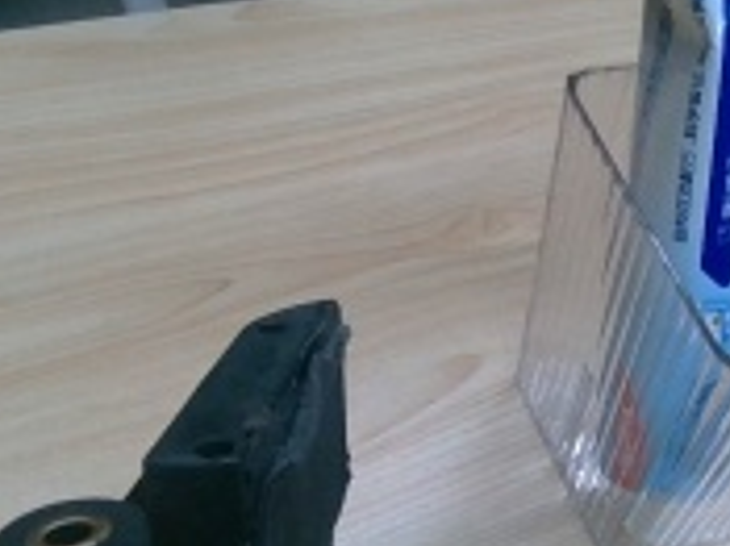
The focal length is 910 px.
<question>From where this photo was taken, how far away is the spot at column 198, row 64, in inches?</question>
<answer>16.4</answer>
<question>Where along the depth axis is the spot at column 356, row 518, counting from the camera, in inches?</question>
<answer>10.4</answer>
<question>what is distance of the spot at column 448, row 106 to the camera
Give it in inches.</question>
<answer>16.0</answer>
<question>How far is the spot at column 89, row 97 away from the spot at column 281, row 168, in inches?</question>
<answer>3.5</answer>
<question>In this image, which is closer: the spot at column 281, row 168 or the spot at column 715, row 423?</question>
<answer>spot at column 715, row 423</answer>
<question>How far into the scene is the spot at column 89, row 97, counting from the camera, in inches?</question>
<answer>15.5</answer>
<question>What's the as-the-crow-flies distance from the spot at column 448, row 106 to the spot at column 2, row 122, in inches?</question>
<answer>7.2</answer>
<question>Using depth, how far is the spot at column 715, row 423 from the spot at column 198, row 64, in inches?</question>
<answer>11.7</answer>
